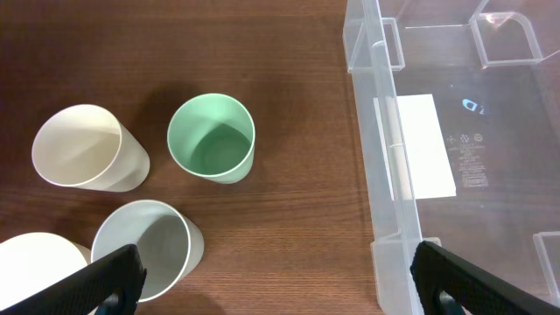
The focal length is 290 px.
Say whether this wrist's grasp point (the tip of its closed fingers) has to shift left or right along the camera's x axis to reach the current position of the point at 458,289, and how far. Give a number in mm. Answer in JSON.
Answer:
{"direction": "right", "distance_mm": 47}

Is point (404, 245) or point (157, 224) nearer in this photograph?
point (404, 245)

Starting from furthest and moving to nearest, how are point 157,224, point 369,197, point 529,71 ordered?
point 529,71, point 369,197, point 157,224

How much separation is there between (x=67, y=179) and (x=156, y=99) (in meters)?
0.14

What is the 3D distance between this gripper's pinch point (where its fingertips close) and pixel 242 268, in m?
0.22

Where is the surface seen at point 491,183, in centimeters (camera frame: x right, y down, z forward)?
(23.7, 2.8, 31.7)

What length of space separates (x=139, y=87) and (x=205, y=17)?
0.13 metres

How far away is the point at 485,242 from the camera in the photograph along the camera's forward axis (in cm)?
29.9

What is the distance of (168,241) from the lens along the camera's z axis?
30.0 cm

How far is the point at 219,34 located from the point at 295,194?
0.24 m

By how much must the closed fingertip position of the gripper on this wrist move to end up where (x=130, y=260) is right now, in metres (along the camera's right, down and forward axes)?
(-0.046, -0.002, -0.007)

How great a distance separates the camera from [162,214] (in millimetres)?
275

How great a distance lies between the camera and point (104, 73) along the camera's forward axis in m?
0.37

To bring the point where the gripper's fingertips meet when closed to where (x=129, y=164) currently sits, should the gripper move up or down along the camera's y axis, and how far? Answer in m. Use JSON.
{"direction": "up", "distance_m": 0.028}

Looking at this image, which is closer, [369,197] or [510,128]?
[369,197]

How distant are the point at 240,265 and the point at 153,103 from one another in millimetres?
224

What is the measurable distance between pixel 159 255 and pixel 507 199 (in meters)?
0.38

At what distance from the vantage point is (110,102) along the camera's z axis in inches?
14.07

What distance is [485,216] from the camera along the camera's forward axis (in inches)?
12.08

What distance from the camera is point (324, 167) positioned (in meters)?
0.33

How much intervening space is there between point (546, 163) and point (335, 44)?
0.938 ft

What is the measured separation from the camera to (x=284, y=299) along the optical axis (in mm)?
288

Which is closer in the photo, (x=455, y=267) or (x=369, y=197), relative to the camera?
(x=455, y=267)

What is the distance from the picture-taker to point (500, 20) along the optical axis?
0.38 m

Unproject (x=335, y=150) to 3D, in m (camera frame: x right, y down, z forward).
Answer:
(0.064, -0.009, 0.333)

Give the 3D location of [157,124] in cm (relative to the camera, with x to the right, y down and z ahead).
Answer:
(-15.1, -4.2, 34.7)

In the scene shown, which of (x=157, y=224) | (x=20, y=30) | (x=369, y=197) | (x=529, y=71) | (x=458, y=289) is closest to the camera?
(x=458, y=289)
